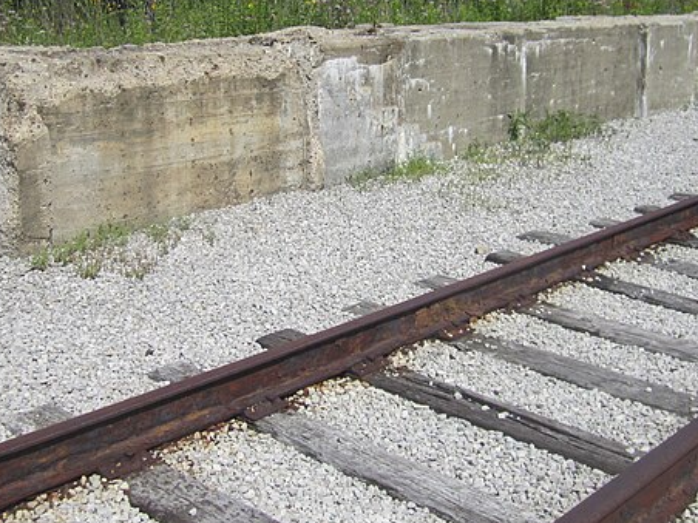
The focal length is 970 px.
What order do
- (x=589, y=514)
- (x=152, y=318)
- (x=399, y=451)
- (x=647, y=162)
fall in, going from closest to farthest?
1. (x=589, y=514)
2. (x=399, y=451)
3. (x=152, y=318)
4. (x=647, y=162)

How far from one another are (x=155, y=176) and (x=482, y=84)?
3481mm

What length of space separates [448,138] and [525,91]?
1198mm

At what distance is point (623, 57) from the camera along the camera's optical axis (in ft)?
33.3

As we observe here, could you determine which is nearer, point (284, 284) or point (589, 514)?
point (589, 514)

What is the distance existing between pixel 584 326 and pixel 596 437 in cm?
119

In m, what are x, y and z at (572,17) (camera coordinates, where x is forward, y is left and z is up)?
(10.50, -2.44, 2.67)

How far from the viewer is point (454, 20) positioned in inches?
390

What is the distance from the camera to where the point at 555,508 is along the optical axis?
124 inches

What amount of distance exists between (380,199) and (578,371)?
9.90 ft

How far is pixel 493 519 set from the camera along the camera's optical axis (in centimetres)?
304

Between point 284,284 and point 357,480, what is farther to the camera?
point 284,284

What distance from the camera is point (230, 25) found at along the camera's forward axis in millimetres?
7991

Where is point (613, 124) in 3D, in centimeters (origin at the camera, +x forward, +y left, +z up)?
(1015, -277, 144)

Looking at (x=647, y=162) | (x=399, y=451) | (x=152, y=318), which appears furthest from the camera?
(x=647, y=162)

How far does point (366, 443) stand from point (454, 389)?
1.93ft

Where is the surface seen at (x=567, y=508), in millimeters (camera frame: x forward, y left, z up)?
(3150, -688, -775)

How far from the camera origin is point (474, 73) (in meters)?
8.24

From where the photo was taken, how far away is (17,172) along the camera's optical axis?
531 cm

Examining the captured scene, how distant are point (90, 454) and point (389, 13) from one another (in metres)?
6.72

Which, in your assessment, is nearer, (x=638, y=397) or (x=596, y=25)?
(x=638, y=397)

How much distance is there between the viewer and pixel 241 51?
6.43 meters

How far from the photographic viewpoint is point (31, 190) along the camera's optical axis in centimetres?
537
